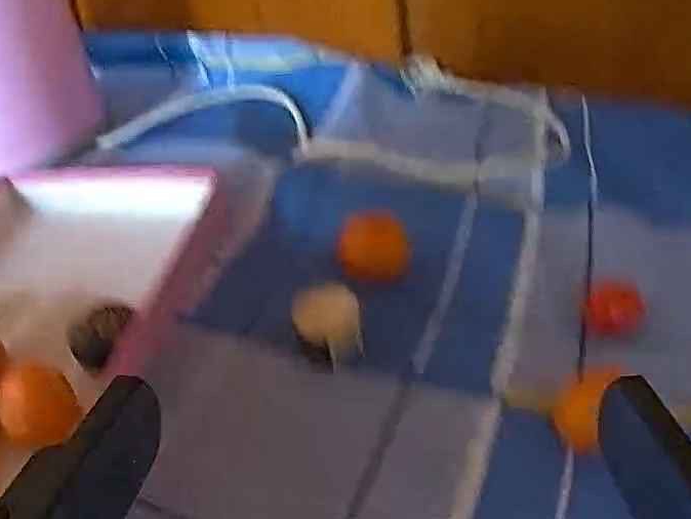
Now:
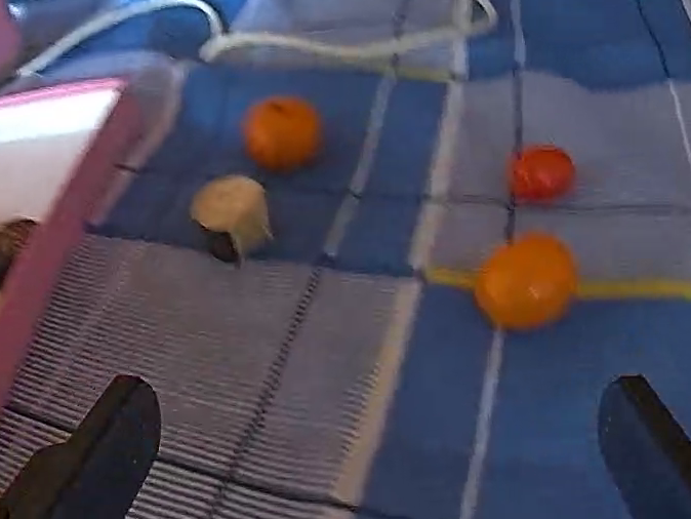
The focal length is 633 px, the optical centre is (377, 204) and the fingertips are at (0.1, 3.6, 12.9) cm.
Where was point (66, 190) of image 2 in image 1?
[163, 279]
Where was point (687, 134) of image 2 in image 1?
out of view
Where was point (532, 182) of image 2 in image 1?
[603, 315]
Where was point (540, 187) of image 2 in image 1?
[609, 321]
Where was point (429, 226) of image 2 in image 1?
[508, 351]
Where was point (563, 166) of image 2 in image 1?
[631, 304]
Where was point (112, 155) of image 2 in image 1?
[204, 247]
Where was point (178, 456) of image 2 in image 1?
out of view
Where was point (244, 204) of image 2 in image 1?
[340, 314]
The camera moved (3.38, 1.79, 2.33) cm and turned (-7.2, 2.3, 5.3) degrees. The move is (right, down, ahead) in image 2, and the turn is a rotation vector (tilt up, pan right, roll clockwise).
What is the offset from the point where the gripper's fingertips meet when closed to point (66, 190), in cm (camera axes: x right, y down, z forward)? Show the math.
Same point in image 1: (163, 279)
Lens distortion: too large to triangulate
Depth by eye ≈ 28.1 cm
Right of the camera ≈ -15.1 cm
Down from the camera ≈ -0.7 cm
Offset = (right, down, depth) − fingertips = (-15.1, -0.7, 28.1) − (0.1, 3.6, 12.9) = (-15.2, -4.3, 15.2) cm
Is that point where the fingertips would close? no
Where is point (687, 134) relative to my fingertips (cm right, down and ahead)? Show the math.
Same point in image 1: out of view, so can't triangulate
Depth by eye ≈ 30.5 cm
Right of the camera ≈ 16.4 cm
Down from the camera ≈ -3.7 cm
Offset = (right, down, depth) − fingertips = (16.4, -3.7, 30.5) − (0.1, 3.6, 12.9) = (16.3, -7.3, 17.6) cm
Is that point where the fingertips would close? no
